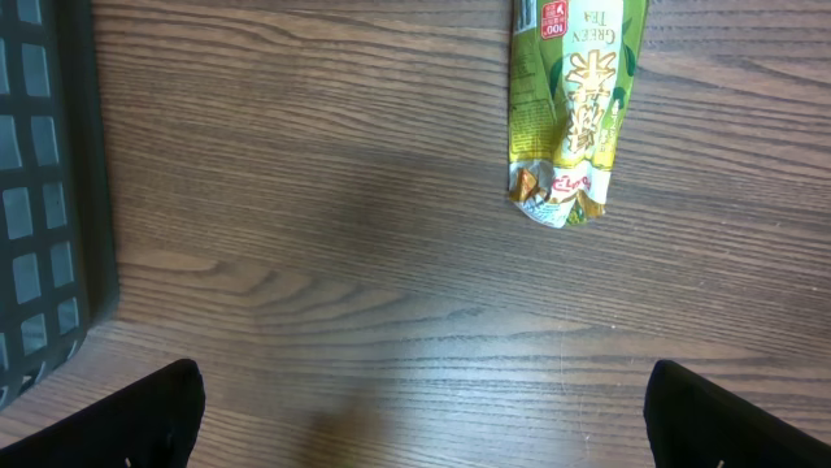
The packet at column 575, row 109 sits 0.154 m from the gripper's fingertips.
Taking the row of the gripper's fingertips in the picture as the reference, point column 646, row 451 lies below it.
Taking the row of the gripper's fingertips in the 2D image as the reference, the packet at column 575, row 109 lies above it.
